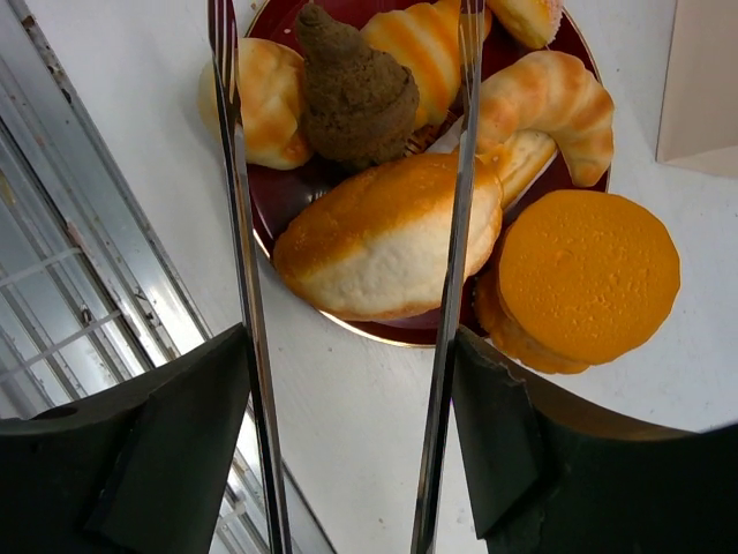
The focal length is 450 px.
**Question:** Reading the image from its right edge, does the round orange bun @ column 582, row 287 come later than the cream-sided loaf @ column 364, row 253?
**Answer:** No

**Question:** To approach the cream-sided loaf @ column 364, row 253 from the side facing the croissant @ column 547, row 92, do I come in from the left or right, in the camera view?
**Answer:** Right

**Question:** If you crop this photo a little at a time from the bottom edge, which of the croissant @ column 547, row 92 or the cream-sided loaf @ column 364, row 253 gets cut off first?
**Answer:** The cream-sided loaf

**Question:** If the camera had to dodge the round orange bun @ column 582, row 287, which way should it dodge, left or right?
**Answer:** Left

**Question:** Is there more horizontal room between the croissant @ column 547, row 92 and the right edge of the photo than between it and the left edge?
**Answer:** No

